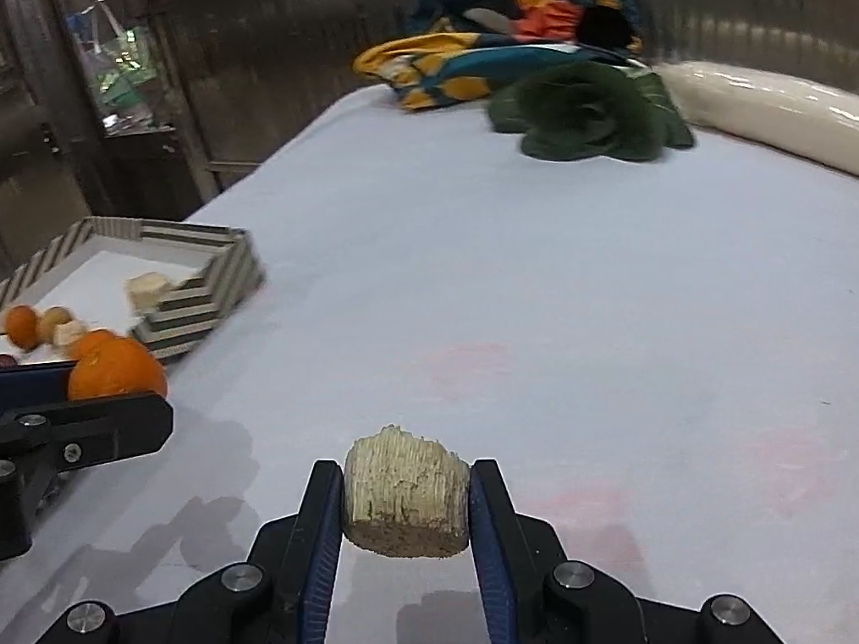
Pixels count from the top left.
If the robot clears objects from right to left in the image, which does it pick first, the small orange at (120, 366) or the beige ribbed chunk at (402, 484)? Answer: The beige ribbed chunk.
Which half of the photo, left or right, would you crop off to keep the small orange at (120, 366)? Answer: Right.
